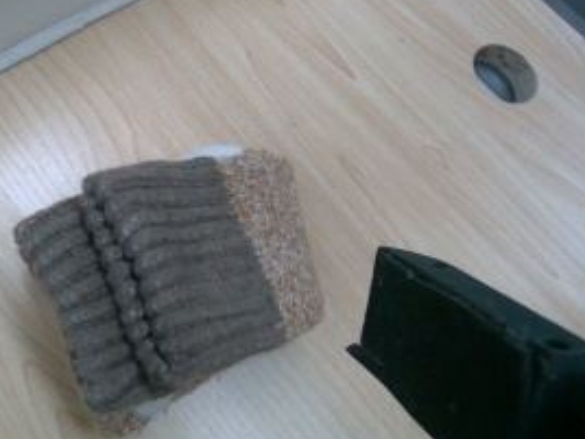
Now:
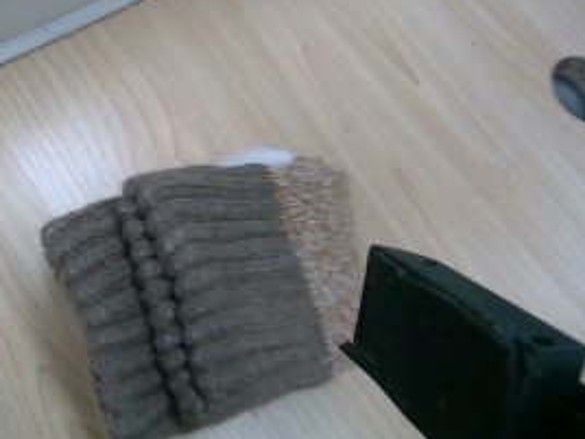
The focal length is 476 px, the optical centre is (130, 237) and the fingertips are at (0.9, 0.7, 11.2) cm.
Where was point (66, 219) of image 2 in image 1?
[35, 217]
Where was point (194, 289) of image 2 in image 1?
[151, 267]
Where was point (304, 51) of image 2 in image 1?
[248, 56]
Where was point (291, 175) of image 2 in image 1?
[236, 165]
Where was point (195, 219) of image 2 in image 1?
[148, 207]
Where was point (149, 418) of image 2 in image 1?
[121, 385]
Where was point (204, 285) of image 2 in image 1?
[160, 262]
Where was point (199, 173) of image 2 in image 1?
[151, 167]
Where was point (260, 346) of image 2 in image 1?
[216, 314]
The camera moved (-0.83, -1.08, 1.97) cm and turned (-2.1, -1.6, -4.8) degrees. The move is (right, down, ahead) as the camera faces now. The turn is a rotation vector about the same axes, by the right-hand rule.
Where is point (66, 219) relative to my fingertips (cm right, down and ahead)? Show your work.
Same point in image 1: (35, 217)
Lens distortion: small
Corrected for the turn = (35, 217) rotated by (2.1, 1.6, 4.8) degrees = (51, 192)
Shift in y = 192 - 219 = -27 px
Pixels from centre = 192 - 237 = -45 px
Depth = (focal length × move down - pixels from centre × move ahead) / shift = (476 × (-1.08) - (-45) × 1.97) / (-27) = (-514.08 - (-88.65)) / (-27) = -425.43 / (-27) = 15.8 cm
Right of the camera = (x - centre x) × depth / focal length = (66 - 130) × 15.8 / 476 = -2.1 cm
Down from the camera = (y - centre y) × depth / focal length = (219 - 237) × 15.8 / 476 = -0.6 cm
Offset = (right, down, depth) - fingertips = (-2.1, -0.6, 15.8) - (0.9, 0.7, 11.2) = (-3.0, -1.3, 4.6) cm
Between the fingers? no
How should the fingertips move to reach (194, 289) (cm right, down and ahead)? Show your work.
Same point in image 1: (151, 267)
Lens distortion: small
Corrected for the turn = (151, 267) rotated by (2.1, 1.6, 4.8) degrees = (162, 252)
Shift in y = 252 - 289 = -37 px
Pixels from centre = 252 - 237 = 15 px
Depth = (focal length × move down - pixels from centre × move ahead) / shift = (476 × (-1.08) - 15 × 1.97) / (-37) = (-514.08 - 29.55) / (-37) = -543.63 / (-37) = 14.7 cm
Right of the camera = (x - centre x) × depth / focal length = (194 - 130) × 14.7 / 476 = 2.0 cm
Down from the camera = (y - centre y) × depth / focal length = (289 - 237) × 14.7 / 476 = 1.6 cm
Offset = (right, down, depth) - fingertips = (2.0, 1.6, 14.7) - (0.9, 0.7, 11.2) = (1.1, 0.9, 3.5) cm
Between the fingers? no
